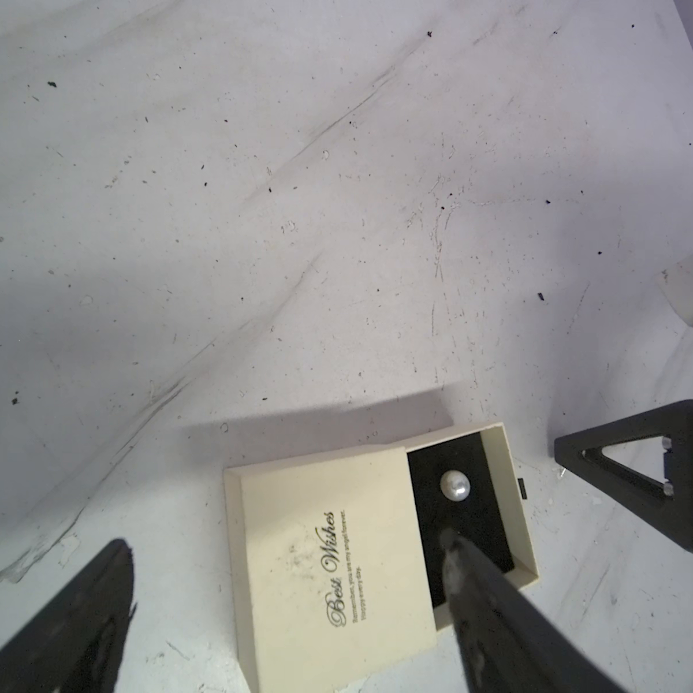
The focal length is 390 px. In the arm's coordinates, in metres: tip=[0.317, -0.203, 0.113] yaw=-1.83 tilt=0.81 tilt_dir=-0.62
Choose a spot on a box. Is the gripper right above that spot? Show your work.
Box: pixel (335, 521)
Going straight down, the gripper lands at: (242, 524)
Offset right in the image ≈ 0.040 m
Offset up in the image ≈ -0.001 m
Image right, in the arm's axes = (cos(yaw), sin(yaw)) = (cos(-1.83), sin(-1.83)) = (-0.256, -0.967)
Image up, in the arm's axes = (-sin(yaw), cos(yaw)) = (0.967, -0.256)
Move = offset right × image right + offset up × image up = 0.040 × (-0.256, -0.967) + (-0.001) × (0.967, -0.256) = (-0.011, -0.038) m
New position = tip + move = (0.317, -0.203) + (-0.011, -0.038) = (0.306, -0.241) m
Distance to move = √((-0.011)² + (-0.038)²) = 0.040 m
Lined up (within 0.02 m)? 0.040 ≥ 0.02, so no
